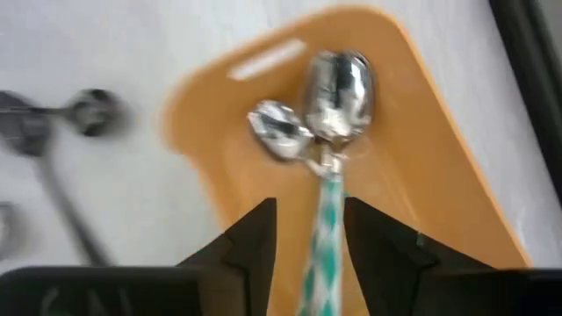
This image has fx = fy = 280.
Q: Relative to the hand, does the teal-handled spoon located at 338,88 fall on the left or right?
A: right
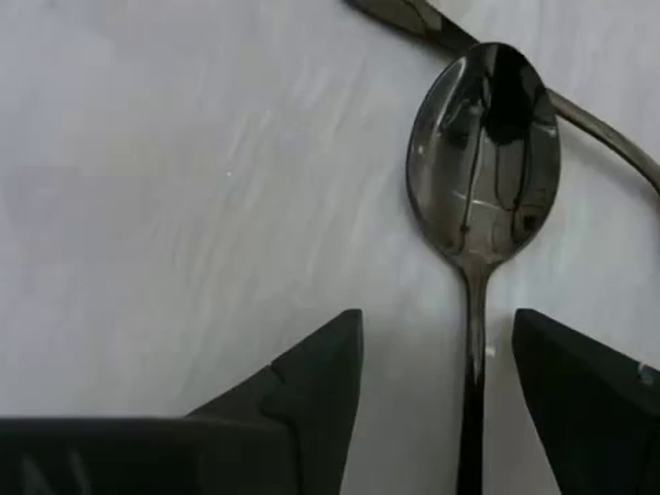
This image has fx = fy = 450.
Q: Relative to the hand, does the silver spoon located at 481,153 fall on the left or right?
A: right
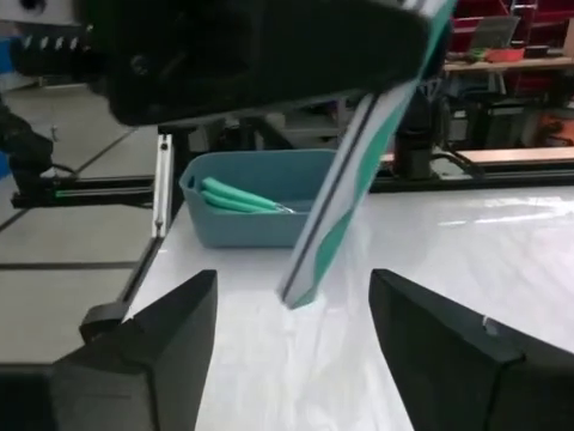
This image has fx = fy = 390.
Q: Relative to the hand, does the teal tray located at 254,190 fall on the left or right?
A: left
